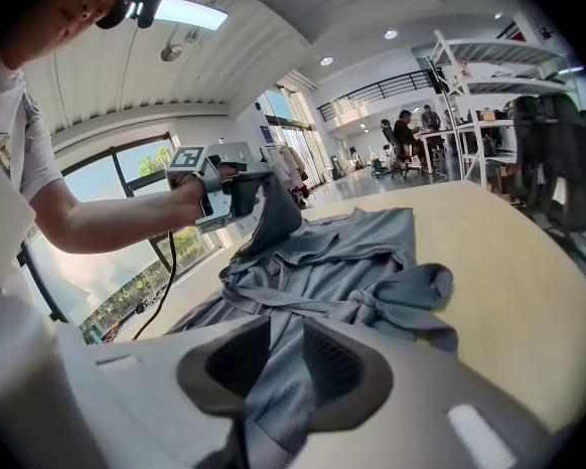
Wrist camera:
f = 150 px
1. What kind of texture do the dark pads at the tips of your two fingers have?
A fine grid of bumps
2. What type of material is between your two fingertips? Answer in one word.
Fabric
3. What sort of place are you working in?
A bright open-plan office or workshop
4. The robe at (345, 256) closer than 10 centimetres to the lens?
no
